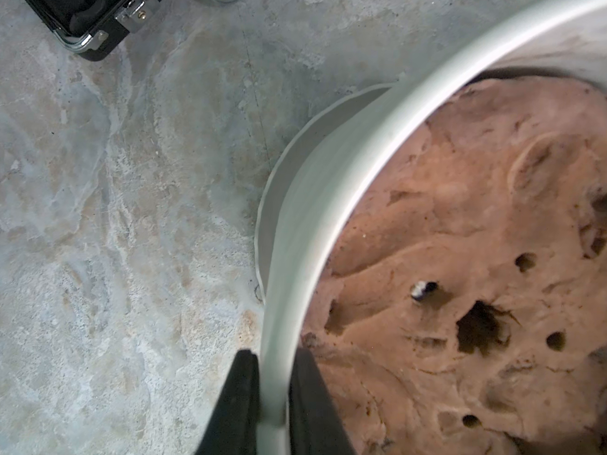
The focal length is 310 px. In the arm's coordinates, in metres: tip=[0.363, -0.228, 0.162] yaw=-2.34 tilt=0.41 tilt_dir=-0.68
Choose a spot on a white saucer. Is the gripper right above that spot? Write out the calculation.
White saucer: pixel (315, 121)
Where the gripper would land: (274, 362)
Error right in the picture ≈ 0.026 m
Error up in the picture ≈ 0.088 m
Picture right, in the arm's axes = (cos(yaw), sin(yaw)) = (cos(-2.34), sin(-2.34)) = (-0.696, -0.718)
Picture up, in the arm's axes = (-sin(yaw), cos(yaw)) = (0.718, -0.696)
Move = error right * picture right + error up * picture up = 0.026 * (-0.696, -0.718) + 0.088 * (0.718, -0.696) = (0.045, -0.080) m
New position = tip + move = (0.363, -0.228) + (0.045, -0.080) = (0.408, -0.308) m
Length of the move = sqrt(0.045^2 + (-0.080)^2) = 0.092 m
Lined up (within 0.02 m)? 0.092 >= 0.02, so no
